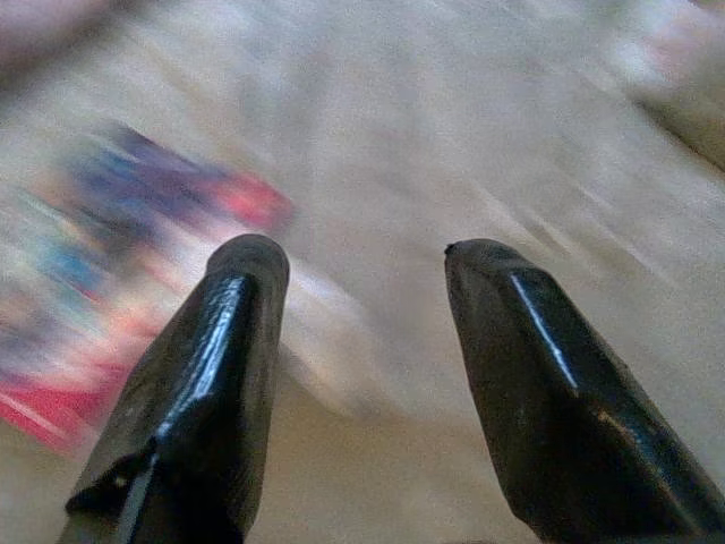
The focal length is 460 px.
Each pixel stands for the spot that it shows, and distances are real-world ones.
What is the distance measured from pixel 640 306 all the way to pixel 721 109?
20.3 cm

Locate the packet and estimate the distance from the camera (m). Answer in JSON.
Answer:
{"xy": [126, 260], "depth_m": 0.284}

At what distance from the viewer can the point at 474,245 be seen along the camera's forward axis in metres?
0.095

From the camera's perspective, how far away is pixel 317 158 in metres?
0.368

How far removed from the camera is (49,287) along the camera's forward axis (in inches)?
10.60

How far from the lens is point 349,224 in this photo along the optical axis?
1.053 ft

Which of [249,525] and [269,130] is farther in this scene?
[269,130]

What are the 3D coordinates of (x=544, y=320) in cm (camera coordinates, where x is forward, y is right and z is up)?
(6.5, 2.6, -0.7)

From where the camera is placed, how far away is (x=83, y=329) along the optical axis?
0.252 m

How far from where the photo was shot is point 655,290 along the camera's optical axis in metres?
0.295

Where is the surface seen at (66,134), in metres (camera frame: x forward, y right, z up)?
(0.381, -0.248, 0.114)

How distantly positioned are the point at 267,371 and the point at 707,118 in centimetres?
44.3

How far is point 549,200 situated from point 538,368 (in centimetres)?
31.6

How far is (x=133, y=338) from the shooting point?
24.8cm

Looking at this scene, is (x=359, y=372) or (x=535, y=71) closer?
(x=359, y=372)

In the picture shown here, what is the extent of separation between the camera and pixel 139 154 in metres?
0.351

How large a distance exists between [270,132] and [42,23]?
0.789 feet

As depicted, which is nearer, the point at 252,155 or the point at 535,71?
the point at 252,155
